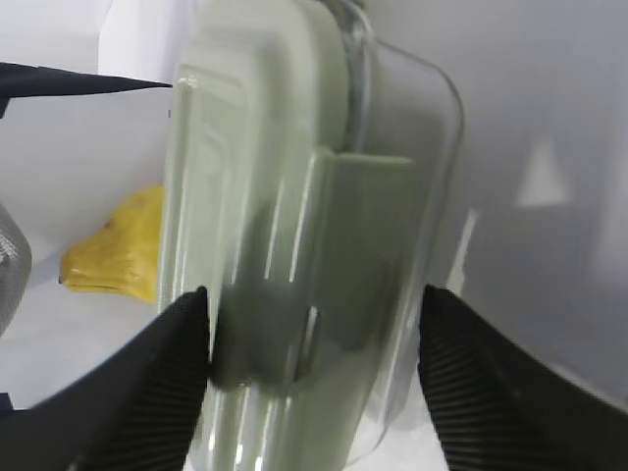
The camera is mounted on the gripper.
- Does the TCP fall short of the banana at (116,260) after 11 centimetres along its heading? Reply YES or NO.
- YES
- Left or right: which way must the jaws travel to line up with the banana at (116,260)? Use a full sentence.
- With the gripper as reference, the banana at (116,260) sits to the left.
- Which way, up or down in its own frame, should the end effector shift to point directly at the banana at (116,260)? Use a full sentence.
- To aim directly at the banana at (116,260), the end effector must shift, in its own frame, down.
